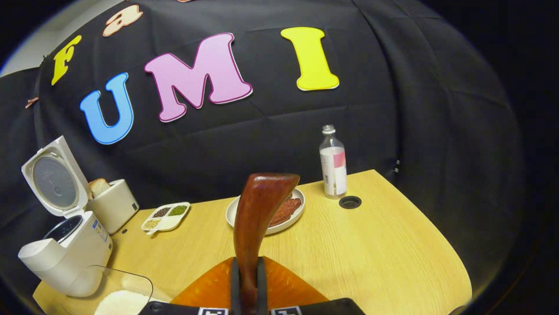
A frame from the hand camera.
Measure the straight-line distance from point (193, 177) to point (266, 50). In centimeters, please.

about 58.9 cm

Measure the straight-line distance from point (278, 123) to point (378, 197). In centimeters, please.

about 39.8 cm

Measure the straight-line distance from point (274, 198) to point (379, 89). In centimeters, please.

about 71.7 cm

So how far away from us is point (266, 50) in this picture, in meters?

about 0.538 m

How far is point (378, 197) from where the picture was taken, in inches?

about 15.6 in

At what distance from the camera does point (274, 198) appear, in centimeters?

about 9.8 cm

